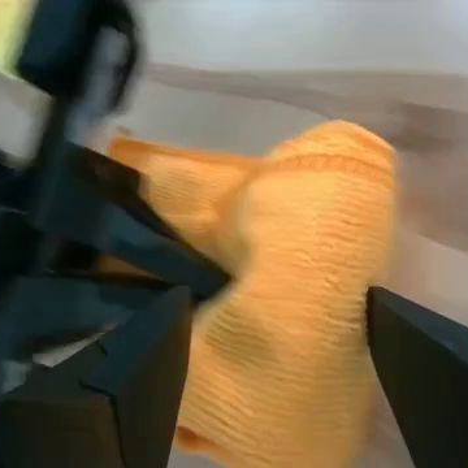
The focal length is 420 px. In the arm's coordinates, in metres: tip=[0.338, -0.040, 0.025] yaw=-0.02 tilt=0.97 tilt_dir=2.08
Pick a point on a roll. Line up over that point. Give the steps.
Roll: pixel (310, 260)
Where the gripper would land: (290, 306)
Error right in the image: about 0.007 m
Error up in the image: about 0.010 m
Image right, in the arm's axes = (cos(yaw), sin(yaw)) = (cos(-0.02), sin(-0.02)) = (1.000, -0.020)
Image up, in the arm's axes = (-sin(yaw), cos(yaw)) = (0.020, 1.000)
Move = error right * image right + error up * image up = 0.007 * (1.000, -0.020) + 0.010 * (0.020, 1.000) = (0.007, 0.010) m
Goal = tip + move = (0.338, -0.040) + (0.007, 0.010) = (0.345, -0.030) m
Distance to move = sqrt(0.007^2 + 0.010^2) = 0.012 m
Already lined up (within 0.02 m)? 0.012 < 0.02, so yes
